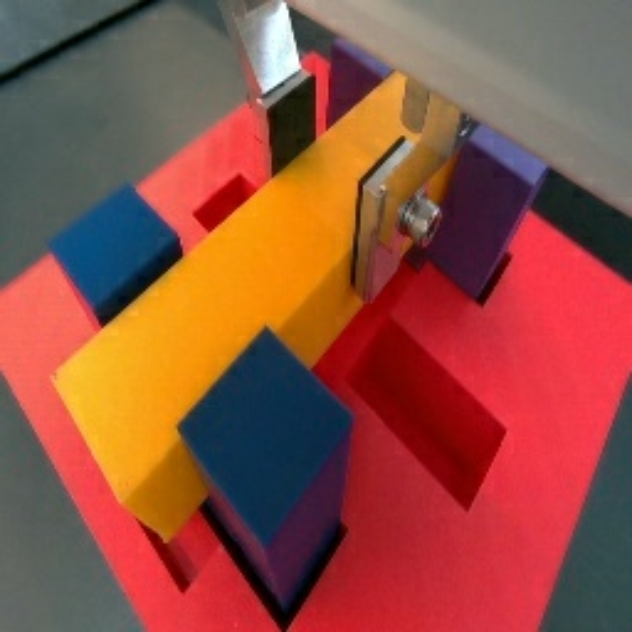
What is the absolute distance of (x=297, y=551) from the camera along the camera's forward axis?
11.0cm

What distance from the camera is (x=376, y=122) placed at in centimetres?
15.4

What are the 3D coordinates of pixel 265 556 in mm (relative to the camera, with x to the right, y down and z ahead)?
(-10, 41, 87)

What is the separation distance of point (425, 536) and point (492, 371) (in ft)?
0.21

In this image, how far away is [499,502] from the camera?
0.15 meters

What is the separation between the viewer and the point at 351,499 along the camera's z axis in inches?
5.68

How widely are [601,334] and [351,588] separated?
0.15 m

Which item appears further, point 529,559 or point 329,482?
point 529,559

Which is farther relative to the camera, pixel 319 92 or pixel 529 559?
pixel 319 92

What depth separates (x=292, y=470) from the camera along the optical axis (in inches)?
3.54

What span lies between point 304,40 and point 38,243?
0.25 m

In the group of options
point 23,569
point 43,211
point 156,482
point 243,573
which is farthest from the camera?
point 43,211

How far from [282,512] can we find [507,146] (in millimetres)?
132

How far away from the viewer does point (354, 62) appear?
173 millimetres

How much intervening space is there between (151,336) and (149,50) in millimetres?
327

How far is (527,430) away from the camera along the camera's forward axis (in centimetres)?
15.9

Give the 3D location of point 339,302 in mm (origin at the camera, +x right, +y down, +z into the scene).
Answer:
(11, -4, 137)

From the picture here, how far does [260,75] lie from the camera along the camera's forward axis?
0.12m

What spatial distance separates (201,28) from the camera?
0.37m

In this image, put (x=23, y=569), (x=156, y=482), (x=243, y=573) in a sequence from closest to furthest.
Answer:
1. (x=156, y=482)
2. (x=243, y=573)
3. (x=23, y=569)

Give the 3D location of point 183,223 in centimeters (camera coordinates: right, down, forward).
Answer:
(-6.4, -3.6, 19.7)

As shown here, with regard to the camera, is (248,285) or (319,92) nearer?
(248,285)

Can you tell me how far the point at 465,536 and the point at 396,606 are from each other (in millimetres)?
32
